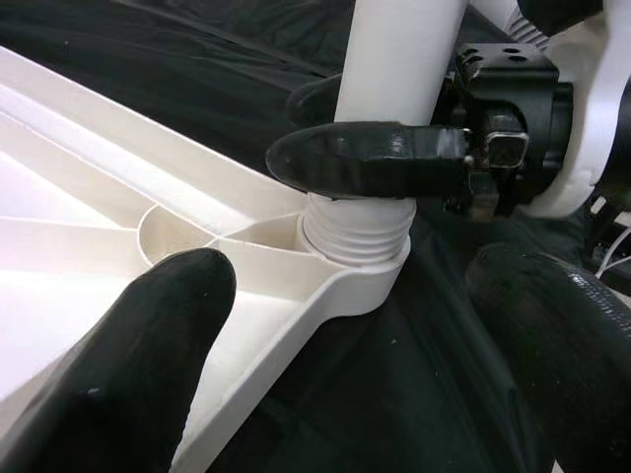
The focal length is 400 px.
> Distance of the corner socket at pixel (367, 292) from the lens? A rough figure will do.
That's 0.19 metres.
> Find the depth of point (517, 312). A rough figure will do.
Depth: 0.08 metres.
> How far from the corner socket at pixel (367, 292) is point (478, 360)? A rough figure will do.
Approximately 0.06 metres.
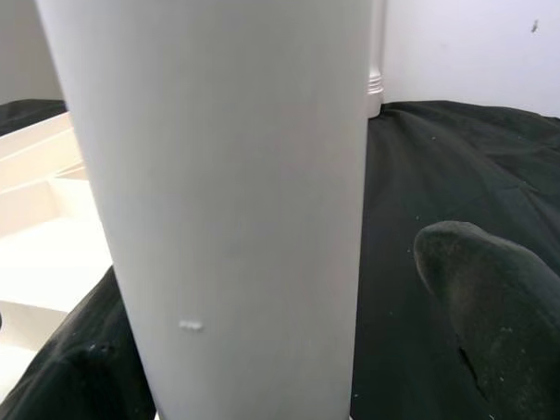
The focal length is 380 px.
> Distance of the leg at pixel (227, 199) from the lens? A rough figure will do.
That's 0.05 metres.
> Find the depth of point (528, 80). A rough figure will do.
Depth: 0.42 metres.
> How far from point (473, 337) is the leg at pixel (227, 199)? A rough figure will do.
Approximately 0.06 metres.
